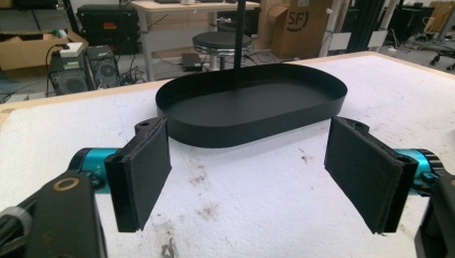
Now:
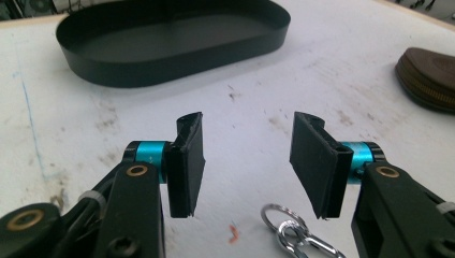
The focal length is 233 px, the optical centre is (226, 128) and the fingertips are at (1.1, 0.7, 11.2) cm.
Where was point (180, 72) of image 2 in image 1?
[255, 135]
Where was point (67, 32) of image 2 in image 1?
[159, 98]
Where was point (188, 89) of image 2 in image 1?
[263, 151]
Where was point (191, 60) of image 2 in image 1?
[266, 125]
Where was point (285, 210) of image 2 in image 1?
out of view
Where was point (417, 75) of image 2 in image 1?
out of view
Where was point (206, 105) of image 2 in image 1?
[283, 167]
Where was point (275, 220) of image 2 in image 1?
out of view
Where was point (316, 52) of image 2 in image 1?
[373, 117]
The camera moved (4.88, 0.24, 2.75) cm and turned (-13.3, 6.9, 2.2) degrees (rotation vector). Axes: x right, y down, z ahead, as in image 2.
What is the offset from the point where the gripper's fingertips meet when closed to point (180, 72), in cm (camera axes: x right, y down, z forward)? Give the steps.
Match in image 1: (255, 135)
Lens distortion: small
Without the rotation = (255, 135) rotated by (13.3, -6.9, -2.2) degrees = (226, 80)
Disparity in x = 226 − 180 = 46 px
Pixels from centre = 226 − 226 = 0 px
Depth = (focal length × move right − pixels from centre × move ahead) ÷ disparity = (233 × 4.88 − 0 × 2.75) ÷ 46 = (1137.04 − 0) ÷ 46 = 1137.04 ÷ 46 = 24.7 cm
Right of the camera = (x − centre x) × depth ÷ focal length = (180 − 226) × 24.7 ÷ 233 = -4.9 cm
Down from the camera = (y − centre y) × depth ÷ focal length = (72 − 128) × 24.7 ÷ 233 = -5.9 cm
Offset = (right, down, depth) − fingertips = (-4.9, -5.9, 24.7) − (1.1, 0.7, 11.2) = (-6.0, -6.6, 13.5) cm
If I closed now, would that point be between the fingertips? no
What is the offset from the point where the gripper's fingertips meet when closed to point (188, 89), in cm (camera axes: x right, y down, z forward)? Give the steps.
Match in image 1: (263, 151)
Lens distortion: small
Without the rotation = (263, 151) rotated by (13.3, -6.9, -2.2) degrees = (234, 96)
Disparity in x = 234 − 188 = 46 px
Pixels from centre = 234 − 226 = 8 px
Depth = (focal length × move right − pixels from centre × move ahead) ÷ disparity = (233 × 4.88 − 8 × 2.75) ÷ 46 = (1137.04 − 22) ÷ 46 = 1115.04 ÷ 46 = 24.2 cm
Right of the camera = (x − centre x) × depth ÷ focal length = (188 − 226) × 24.2 ÷ 233 = -3.9 cm
Down from the camera = (y − centre y) × depth ÷ focal length = (89 − 128) × 24.2 ÷ 233 = -4.1 cm
Offset = (right, down, depth) − fingertips = (-3.9, -4.1, 24.2) − (1.1, 0.7, 11.2) = (-5.0, -4.8, 13.0) cm
If I closed now, would that point be between the fingertips? no
